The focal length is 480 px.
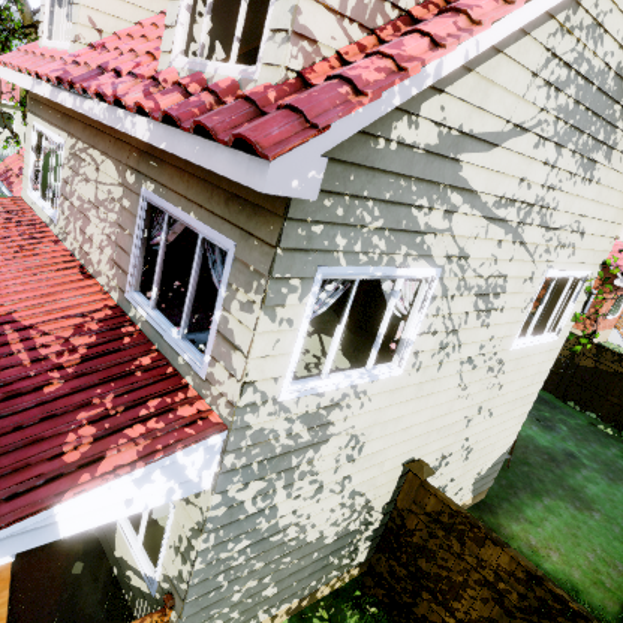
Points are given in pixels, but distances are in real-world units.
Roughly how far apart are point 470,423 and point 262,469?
4.76 metres

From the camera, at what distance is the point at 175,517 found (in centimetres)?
512

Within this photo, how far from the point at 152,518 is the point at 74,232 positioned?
15.1 feet

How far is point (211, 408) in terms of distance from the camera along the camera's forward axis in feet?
14.8

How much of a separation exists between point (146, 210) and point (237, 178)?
2.56 m

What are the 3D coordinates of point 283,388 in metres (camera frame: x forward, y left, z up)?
(4.60, 0.28, -0.73)

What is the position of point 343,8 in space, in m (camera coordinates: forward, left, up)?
(3.74, -0.24, 2.38)

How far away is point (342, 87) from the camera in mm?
3353

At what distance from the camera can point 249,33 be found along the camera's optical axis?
5400 mm

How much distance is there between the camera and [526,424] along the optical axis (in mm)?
15471

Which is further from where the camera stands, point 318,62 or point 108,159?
point 108,159

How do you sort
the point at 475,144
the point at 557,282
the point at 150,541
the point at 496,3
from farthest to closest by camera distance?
the point at 557,282 > the point at 150,541 > the point at 475,144 > the point at 496,3

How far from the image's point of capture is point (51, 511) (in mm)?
3401

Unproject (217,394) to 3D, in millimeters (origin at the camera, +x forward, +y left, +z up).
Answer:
(4458, 893, -779)

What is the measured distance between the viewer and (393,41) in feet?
12.4

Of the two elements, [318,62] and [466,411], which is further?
[466,411]

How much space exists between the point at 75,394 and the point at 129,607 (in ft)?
11.3

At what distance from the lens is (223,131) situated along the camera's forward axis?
11.2 ft

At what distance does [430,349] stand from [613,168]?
4.22 m

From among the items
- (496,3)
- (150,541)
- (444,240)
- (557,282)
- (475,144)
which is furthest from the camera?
(557,282)

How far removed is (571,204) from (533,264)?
0.97m

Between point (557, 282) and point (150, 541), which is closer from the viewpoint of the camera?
point (150, 541)

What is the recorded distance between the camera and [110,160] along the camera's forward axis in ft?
19.7
